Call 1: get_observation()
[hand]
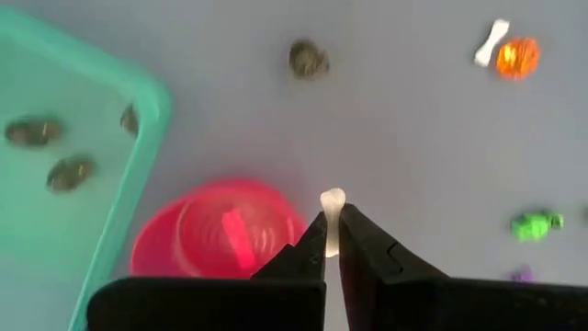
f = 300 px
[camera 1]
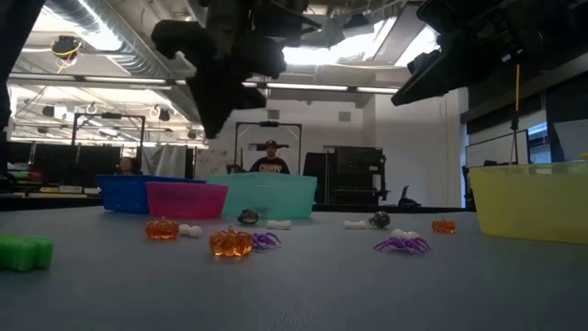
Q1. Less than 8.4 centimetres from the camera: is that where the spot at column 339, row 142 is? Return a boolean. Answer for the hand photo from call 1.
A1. False

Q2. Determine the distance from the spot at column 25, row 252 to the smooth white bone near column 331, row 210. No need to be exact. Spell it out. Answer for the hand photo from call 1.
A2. Twenty-five centimetres

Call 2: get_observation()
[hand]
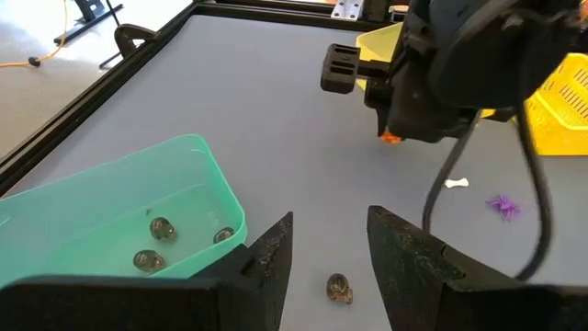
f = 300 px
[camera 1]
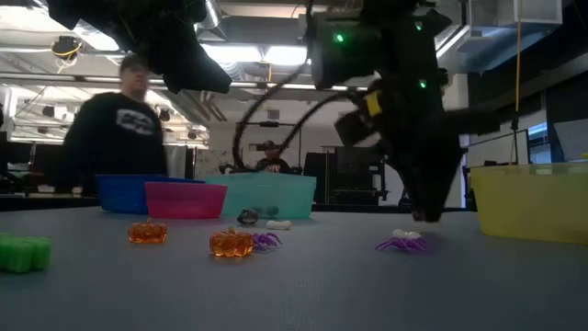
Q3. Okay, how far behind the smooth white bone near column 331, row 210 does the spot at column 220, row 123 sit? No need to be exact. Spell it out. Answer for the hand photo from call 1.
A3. Ten centimetres

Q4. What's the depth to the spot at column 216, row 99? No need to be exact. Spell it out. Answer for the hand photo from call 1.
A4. Nineteen centimetres

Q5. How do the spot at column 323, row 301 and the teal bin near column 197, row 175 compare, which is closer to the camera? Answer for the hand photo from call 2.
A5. The spot at column 323, row 301

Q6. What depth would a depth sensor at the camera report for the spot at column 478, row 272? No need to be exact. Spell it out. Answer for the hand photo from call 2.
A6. Six centimetres

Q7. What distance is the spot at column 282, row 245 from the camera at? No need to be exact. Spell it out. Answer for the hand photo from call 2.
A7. Seven centimetres

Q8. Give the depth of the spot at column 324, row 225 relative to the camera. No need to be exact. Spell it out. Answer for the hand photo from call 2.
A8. Twenty-nine centimetres

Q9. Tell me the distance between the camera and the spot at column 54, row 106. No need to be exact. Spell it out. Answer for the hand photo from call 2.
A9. One hundred seventy-five centimetres

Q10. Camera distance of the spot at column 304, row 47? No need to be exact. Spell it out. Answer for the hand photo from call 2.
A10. Fifty-two centimetres

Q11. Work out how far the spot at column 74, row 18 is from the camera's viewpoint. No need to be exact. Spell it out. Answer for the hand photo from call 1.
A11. Seventeen centimetres

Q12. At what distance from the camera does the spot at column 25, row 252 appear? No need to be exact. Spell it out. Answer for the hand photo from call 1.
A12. Twenty-two centimetres

